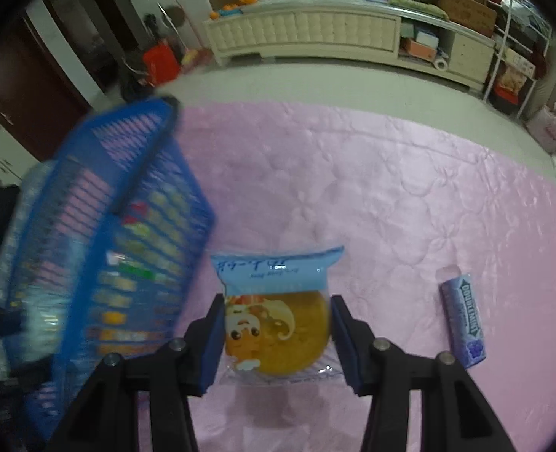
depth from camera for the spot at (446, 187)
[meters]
0.192 m
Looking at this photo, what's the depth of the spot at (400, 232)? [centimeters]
18.3 cm
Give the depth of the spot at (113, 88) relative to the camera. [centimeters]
185.1 cm
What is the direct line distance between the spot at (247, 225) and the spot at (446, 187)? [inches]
8.1 in
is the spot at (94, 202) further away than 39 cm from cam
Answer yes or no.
no
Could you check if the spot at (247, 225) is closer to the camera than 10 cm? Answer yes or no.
no
